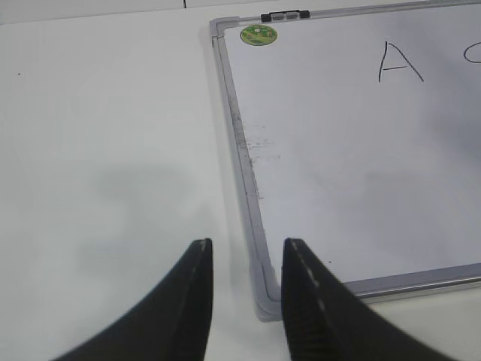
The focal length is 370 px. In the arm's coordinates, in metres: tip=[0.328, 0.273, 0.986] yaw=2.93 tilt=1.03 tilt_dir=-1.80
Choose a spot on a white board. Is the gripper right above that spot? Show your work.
White board: at (364, 153)
Where the gripper would land: below the image
Offset right in the image ≈ 0.135 m
Offset up in the image ≈ 0.210 m
Image right, in the arm's axes = (cos(yaw), sin(yaw)) = (cos(2.93), sin(2.93)) = (-0.978, 0.210)
Image up, in the arm's axes = (-sin(yaw), cos(yaw)) = (-0.210, -0.978)
Move = offset right · image right + offset up · image up = 0.135 · (-0.978, 0.210) + 0.210 · (-0.210, -0.978) = (-0.176, -0.177) m
Goal = tip + move = (0.328, 0.273) + (-0.176, -0.177) = (0.152, 0.096) m
Distance to move = √((-0.176)² + (-0.177)²) = 0.250 m
Lined up (within 0.02 m)? 0.250 ≥ 0.02, so no
